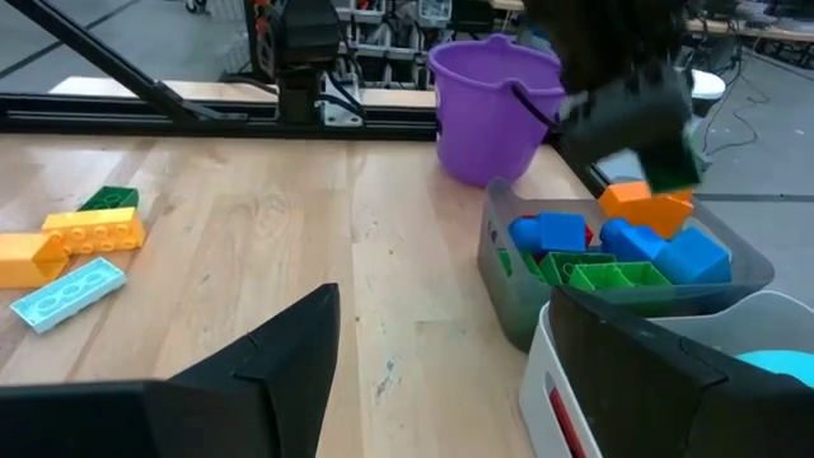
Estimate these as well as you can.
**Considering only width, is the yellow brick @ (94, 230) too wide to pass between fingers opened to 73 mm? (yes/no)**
no

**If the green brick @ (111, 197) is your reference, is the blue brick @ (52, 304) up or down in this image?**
down

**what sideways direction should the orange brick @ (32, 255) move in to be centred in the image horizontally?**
right

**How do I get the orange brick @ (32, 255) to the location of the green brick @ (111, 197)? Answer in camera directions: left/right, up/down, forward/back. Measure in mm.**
right: 5; up: 49; forward: 74

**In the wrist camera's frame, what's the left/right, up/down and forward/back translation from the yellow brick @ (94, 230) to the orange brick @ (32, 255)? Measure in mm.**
left: 22; down: 18; back: 32

